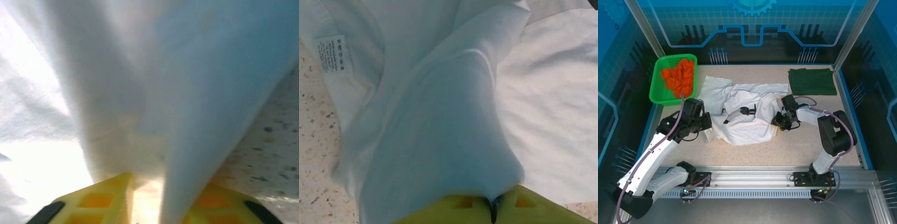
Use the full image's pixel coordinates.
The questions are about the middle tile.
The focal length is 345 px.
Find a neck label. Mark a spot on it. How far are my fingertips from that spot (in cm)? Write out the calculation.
Where the fingertips would meet: pixel (493, 205), depth ≈ 9.3 cm
Neck label: pixel (333, 53), depth ≈ 26.3 cm
Forward = object depth − fingertip depth = 26.3 − 9.3 = 17.0 cm
Right of the fingertips ≈ -12.1 cm
Down from the fingertips ≈ -5.4 cm
Straight-line distance = √(forward² + right² + down²) = √(17.0² + (-12.1)² + (-5.4)²) = 21.6 cm
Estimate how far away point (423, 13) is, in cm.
28.6
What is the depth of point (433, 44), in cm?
28.3
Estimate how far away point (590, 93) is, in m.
0.33
